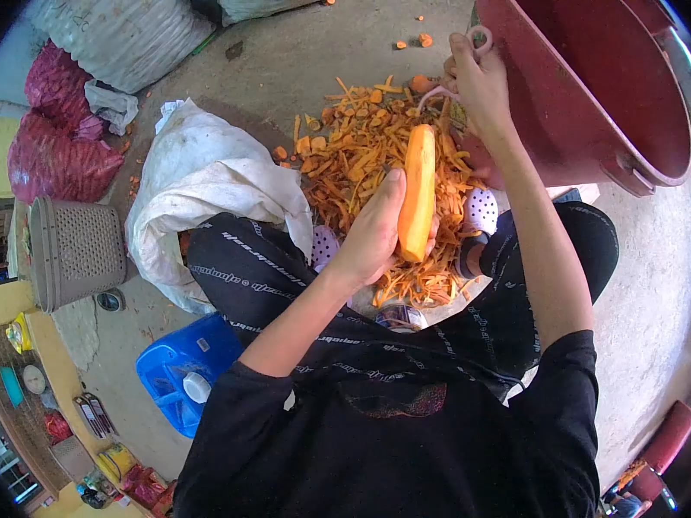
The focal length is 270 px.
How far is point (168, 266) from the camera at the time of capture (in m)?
0.492

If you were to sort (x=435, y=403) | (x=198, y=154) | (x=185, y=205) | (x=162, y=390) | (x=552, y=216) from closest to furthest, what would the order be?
(x=552, y=216), (x=435, y=403), (x=185, y=205), (x=162, y=390), (x=198, y=154)

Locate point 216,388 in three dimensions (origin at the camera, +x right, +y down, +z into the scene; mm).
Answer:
(-170, 170, 289)

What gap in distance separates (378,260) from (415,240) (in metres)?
0.039

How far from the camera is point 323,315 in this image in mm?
283

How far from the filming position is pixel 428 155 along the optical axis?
0.225m

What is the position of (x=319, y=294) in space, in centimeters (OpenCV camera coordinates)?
(-2.7, 3.6, 27.0)

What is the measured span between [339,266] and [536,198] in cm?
20.7

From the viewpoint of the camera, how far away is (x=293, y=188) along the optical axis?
21.91 inches

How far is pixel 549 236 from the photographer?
0.196 meters

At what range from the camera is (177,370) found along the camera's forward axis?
1.543 feet

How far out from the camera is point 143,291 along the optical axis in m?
0.872

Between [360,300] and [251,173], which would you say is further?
[360,300]

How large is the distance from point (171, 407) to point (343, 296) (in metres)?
0.604

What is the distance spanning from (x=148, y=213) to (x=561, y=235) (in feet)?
1.944

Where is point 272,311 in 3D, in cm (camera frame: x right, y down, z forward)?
(-9.6, 6.8, 33.6)

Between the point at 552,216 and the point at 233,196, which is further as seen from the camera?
the point at 233,196

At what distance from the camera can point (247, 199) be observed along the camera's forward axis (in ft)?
1.586

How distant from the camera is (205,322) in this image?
1.830 ft

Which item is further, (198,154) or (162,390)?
(198,154)

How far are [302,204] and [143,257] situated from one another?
0.361 m

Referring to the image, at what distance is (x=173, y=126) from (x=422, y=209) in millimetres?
840

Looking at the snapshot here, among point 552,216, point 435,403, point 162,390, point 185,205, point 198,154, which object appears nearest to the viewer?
point 552,216
